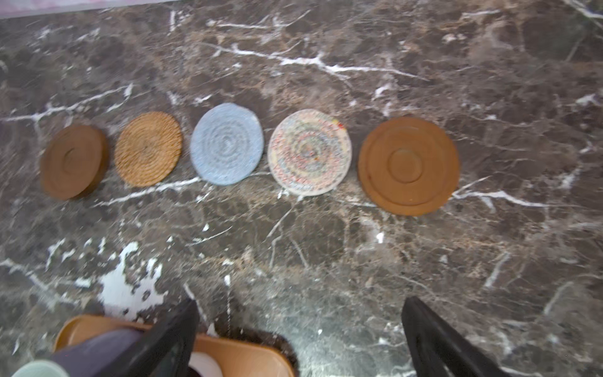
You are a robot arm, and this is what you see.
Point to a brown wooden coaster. 73,161
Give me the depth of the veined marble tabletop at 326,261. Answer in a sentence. The veined marble tabletop at 326,261 lies at roughly 24.7 cm from the camera.
